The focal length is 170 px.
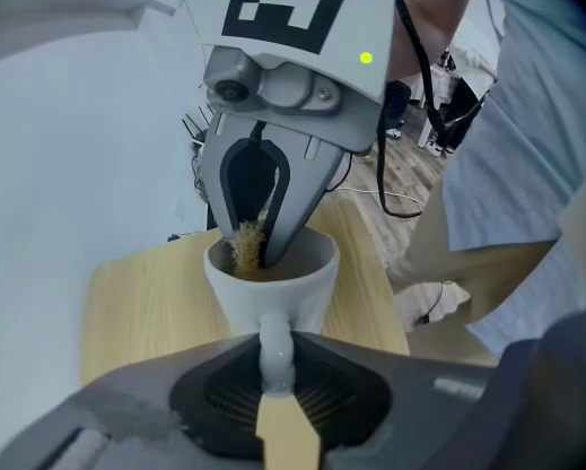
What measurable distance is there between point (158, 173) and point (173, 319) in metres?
0.76

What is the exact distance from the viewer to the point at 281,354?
0.08 metres

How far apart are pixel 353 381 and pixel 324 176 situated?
0.323ft

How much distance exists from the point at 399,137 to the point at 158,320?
5.708 ft

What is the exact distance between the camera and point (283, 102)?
0.08 m

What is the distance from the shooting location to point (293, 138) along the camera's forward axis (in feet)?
0.31

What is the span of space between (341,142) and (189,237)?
0.896ft

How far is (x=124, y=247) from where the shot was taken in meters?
0.40

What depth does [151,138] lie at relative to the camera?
0.60 metres

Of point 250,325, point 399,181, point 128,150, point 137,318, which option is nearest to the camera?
point 250,325

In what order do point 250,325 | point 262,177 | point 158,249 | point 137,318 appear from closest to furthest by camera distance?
point 250,325 < point 262,177 < point 137,318 < point 158,249

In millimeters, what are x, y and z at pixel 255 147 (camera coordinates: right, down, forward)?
(-25, -61, 109)

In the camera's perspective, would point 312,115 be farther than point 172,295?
No

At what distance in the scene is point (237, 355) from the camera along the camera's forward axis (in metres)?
0.07

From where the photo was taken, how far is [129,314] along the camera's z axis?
19.7cm

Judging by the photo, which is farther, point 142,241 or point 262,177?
point 142,241

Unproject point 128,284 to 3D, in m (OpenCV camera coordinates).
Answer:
(-0.306, 0.091, 0.224)

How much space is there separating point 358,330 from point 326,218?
14.9cm

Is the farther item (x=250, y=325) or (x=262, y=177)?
(x=262, y=177)

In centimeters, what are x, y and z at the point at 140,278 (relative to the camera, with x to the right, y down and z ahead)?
(-27.2, 7.7, 22.8)

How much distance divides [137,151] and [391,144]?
163.1cm

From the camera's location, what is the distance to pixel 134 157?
49.2 cm

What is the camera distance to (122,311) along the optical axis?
0.654 ft
